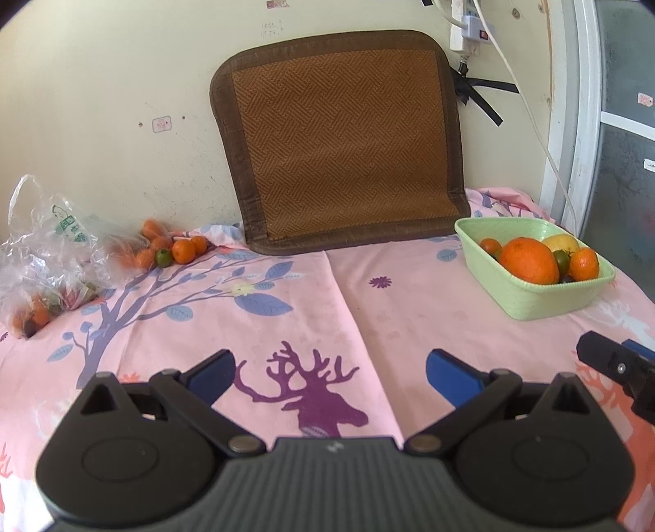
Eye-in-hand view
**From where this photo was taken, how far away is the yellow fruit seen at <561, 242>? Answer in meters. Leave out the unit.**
0.28

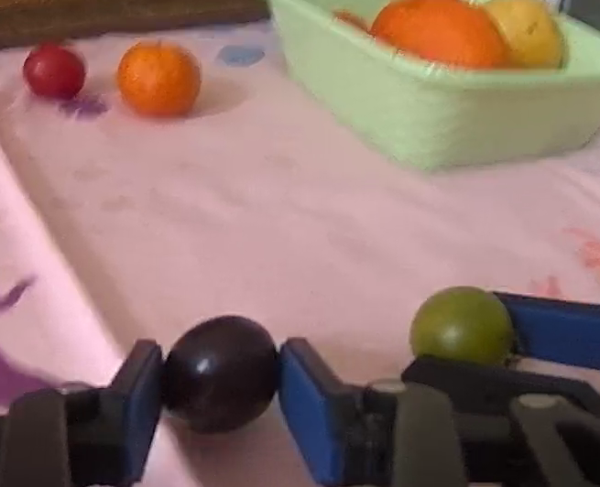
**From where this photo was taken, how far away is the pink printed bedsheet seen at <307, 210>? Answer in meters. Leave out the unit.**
0.25

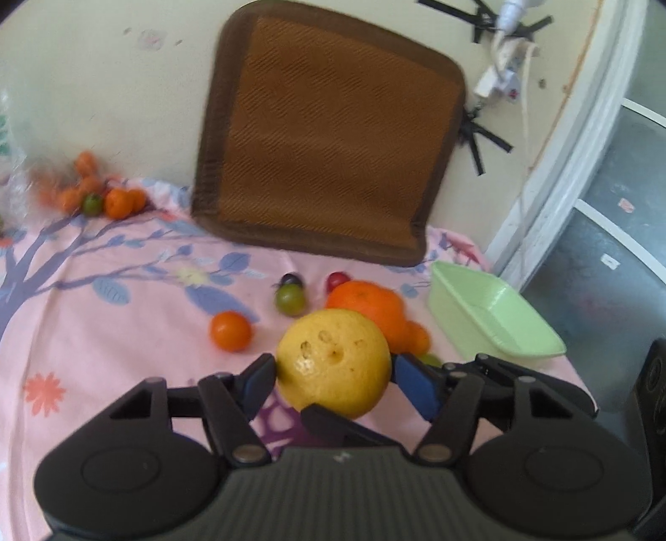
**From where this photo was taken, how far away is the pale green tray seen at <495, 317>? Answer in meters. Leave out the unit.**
0.42

